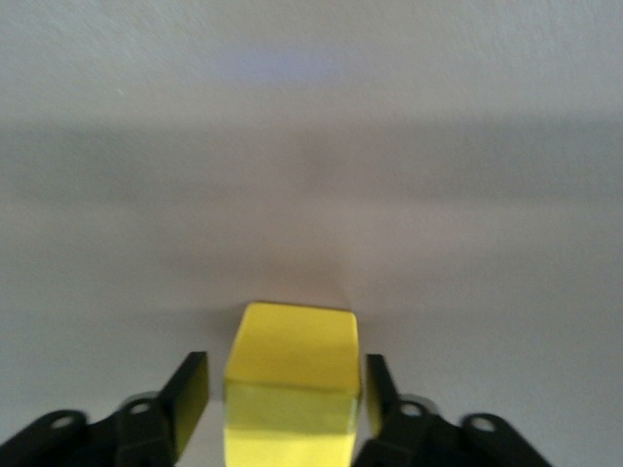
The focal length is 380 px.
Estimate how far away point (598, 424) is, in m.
0.197
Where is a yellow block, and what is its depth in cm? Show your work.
Position in the image: (293, 378)
Opposite edges: (225, 384), (360, 384)
Apparent size = 360 - 225 = 135 px
Actual size ≈ 4.7 cm
Distance = focal length * actual size / apparent size = 380 * 4.7 / 135 = 13.2 cm
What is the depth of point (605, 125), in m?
0.140
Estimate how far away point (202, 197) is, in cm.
15.7
